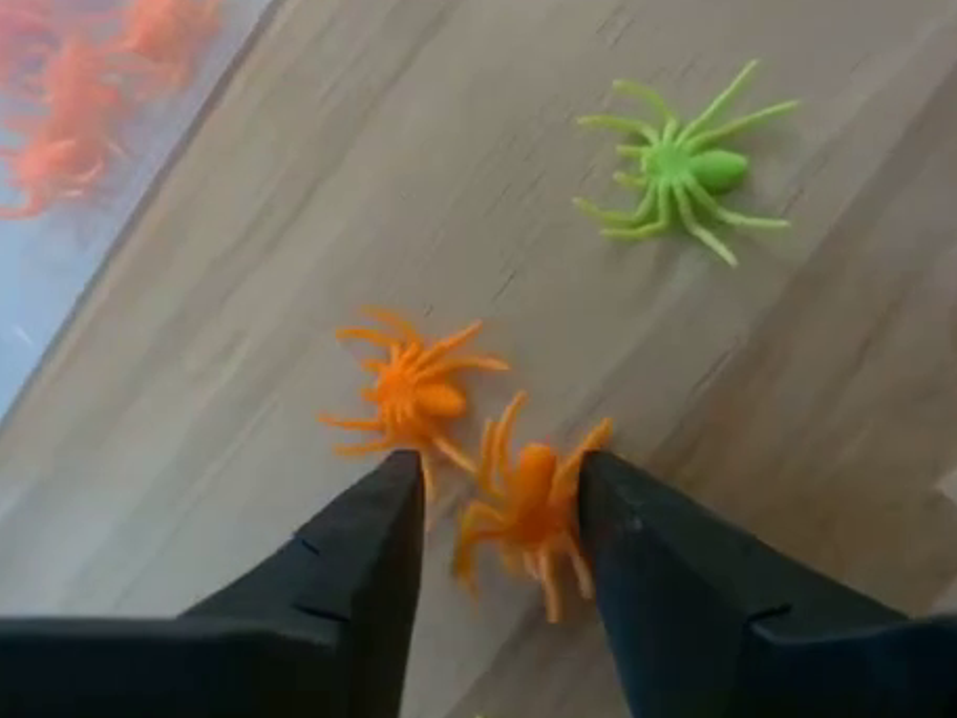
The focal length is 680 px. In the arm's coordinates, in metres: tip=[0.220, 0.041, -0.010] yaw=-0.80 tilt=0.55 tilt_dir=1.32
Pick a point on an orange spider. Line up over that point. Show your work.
Orange spider: pixel (523, 509)
Where the gripper would land: (518, 486)
Error right in the image ≈ 0.001 m
Error up in the image ≈ -0.004 m
Image right, in the arm's axes = (cos(yaw), sin(yaw)) = (cos(-0.80), sin(-0.80)) = (0.697, -0.717)
Image up, in the arm's axes = (-sin(yaw), cos(yaw)) = (0.717, 0.697)
Move = error right × image right + error up × image up = 0.001 × (0.697, -0.717) + (-0.004) × (0.717, 0.697) = (-0.002, -0.004) m
Goal = tip + move = (0.220, 0.041) + (-0.002, -0.004) = (0.218, 0.037) m
Length of the move = √((-0.002)² + (-0.004)²) = 0.004 m
Already lined up (within 0.02 m)? 0.004 < 0.02, so yes
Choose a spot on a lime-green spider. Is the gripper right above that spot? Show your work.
Lime-green spider: pixel (685, 173)
Where the gripper would land: (518, 486)
Error right in the image ≈ 0.028 m
Error up in the image ≈ 0.049 m
Image right, in the arm's axes = (cos(yaw), sin(yaw)) = (cos(-0.80), sin(-0.80)) = (0.697, -0.717)
Image up, in the arm's axes = (-sin(yaw), cos(yaw)) = (0.717, 0.697)
Move = error right × image right + error up × image up = 0.028 × (0.697, -0.717) + 0.049 × (0.717, 0.697) = (0.055, 0.014) m
Goal = tip + move = (0.220, 0.041) + (0.055, 0.014) = (0.275, 0.055) m
Length of the move = √(0.055² + 0.014²) = 0.057 m
Lined up (within 0.02 m)? 0.057 ≥ 0.02, so no
